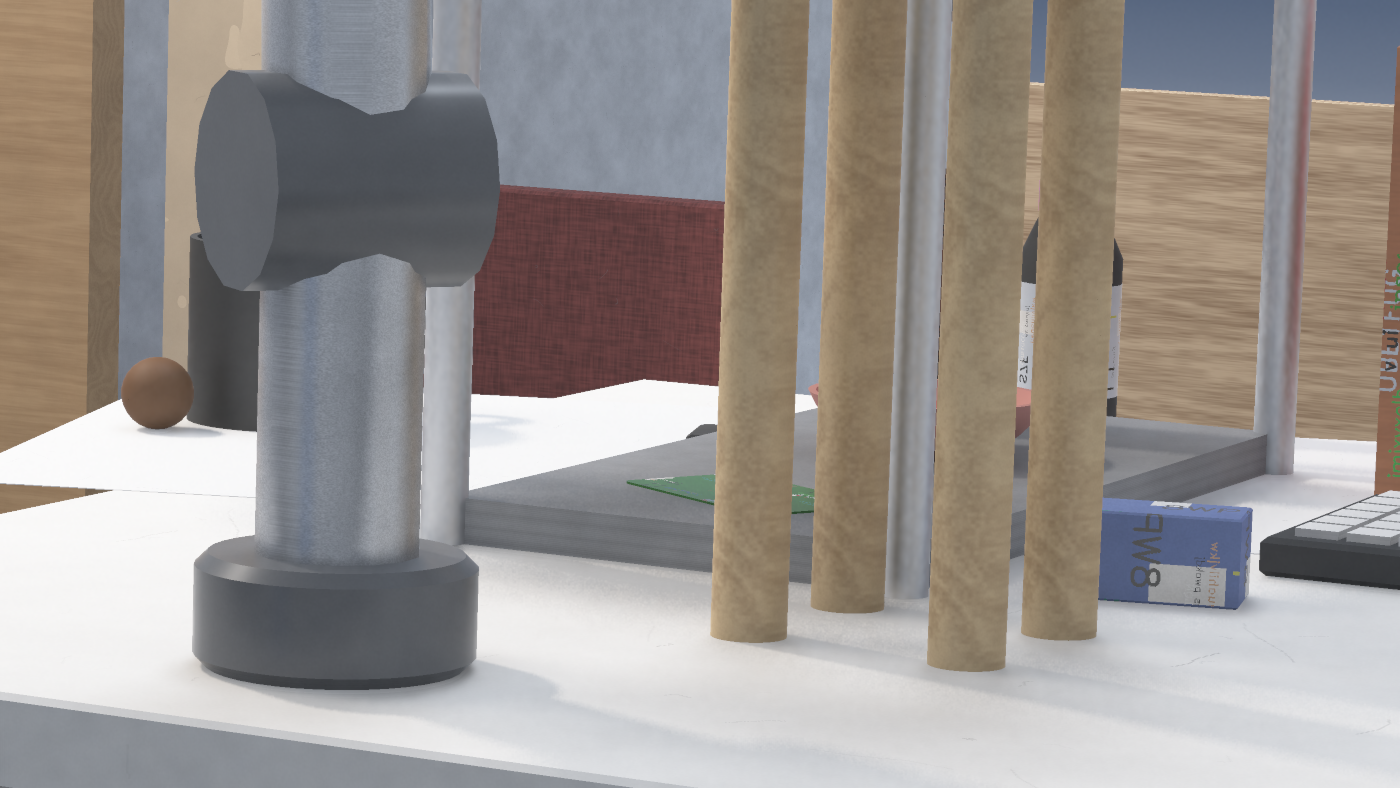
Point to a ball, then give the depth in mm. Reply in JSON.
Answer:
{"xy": [157, 393], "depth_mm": 1914}

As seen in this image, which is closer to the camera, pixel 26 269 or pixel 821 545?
pixel 821 545

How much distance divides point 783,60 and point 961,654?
194 millimetres

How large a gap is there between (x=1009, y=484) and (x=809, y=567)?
16.5cm

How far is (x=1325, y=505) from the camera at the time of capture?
1.827 metres

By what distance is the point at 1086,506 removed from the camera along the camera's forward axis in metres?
1.509

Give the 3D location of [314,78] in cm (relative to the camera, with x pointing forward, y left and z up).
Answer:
(138.3, 11.4, 9.3)

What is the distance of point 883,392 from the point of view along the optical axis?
5.068ft

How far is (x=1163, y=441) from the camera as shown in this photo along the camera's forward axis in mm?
1873

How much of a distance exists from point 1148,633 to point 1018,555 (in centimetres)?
15.1

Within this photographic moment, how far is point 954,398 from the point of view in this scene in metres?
1.445

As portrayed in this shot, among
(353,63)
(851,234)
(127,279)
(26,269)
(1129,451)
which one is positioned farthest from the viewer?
(127,279)

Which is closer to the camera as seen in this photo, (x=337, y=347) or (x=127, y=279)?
(x=337, y=347)

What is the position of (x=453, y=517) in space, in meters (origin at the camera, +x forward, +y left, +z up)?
(1.658, 0.087, -0.044)

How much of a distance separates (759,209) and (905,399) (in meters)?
0.126

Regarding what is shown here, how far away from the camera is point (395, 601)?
54.62 inches

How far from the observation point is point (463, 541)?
5.456 ft

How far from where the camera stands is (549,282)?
516.5 centimetres
